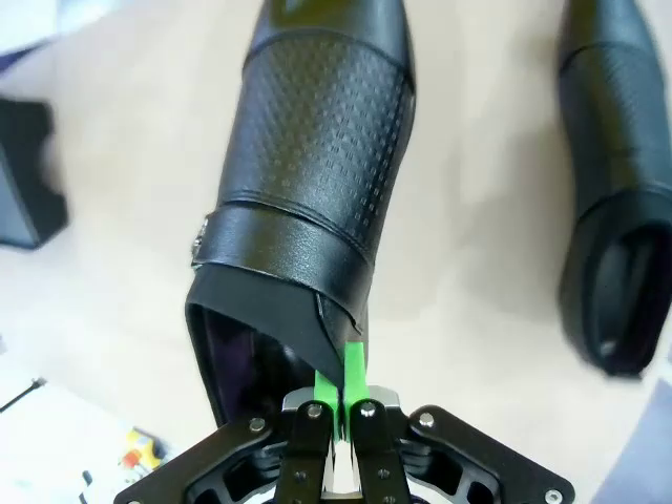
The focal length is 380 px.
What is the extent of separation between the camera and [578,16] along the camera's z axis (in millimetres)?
173

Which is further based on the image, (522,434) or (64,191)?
(64,191)

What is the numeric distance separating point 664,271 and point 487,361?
6.92 inches

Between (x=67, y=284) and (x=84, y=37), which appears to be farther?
(x=67, y=284)

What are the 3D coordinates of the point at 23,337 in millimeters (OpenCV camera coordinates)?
(-660, 166, 597)

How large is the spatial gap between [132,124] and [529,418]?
484 millimetres

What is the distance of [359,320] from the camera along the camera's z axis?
5.74 inches

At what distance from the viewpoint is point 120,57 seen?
30.4 cm

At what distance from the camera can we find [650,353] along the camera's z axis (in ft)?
0.56

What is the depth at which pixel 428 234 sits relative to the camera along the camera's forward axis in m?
0.28

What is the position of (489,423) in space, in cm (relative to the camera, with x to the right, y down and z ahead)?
(14.8, 16.1, 32.9)

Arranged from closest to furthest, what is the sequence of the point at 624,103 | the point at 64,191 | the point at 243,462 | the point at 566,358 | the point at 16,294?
the point at 243,462
the point at 624,103
the point at 566,358
the point at 64,191
the point at 16,294

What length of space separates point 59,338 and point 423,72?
2.187 feet

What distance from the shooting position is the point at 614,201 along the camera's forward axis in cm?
15.8

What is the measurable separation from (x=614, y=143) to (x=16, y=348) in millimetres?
1044

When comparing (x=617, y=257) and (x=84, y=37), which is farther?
(x=84, y=37)

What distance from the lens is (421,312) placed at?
31.0 centimetres

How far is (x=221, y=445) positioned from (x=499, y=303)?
251 mm

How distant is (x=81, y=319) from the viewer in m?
0.48

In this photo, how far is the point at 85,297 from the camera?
0.45 metres

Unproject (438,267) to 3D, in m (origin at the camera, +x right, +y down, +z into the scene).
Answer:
(0.079, 0.007, 0.292)

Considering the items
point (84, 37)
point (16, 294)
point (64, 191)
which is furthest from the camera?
point (16, 294)

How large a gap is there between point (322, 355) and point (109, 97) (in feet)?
1.20
